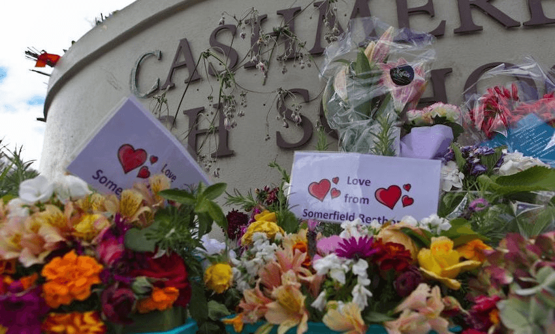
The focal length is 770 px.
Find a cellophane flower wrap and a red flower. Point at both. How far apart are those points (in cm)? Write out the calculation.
Cellophane flower wrap: at (374, 83), depth: about 170.9 cm
Red flower: at (168, 274), depth: about 112.0 cm
Offset across the image: about 50.8 cm
Depth offset = 170.9 - 112.0 = 58.9 cm
Distance = sqrt(offset across the image^2 + depth offset^2) = sqrt(50.8^2 + 58.9^2) = 77.8 cm
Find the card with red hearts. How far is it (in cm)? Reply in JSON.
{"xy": [363, 187], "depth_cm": 140.2}
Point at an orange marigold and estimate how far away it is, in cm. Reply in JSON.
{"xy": [70, 278], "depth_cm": 105.0}
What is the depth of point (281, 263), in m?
1.196
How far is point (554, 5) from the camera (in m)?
2.034
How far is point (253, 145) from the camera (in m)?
2.140
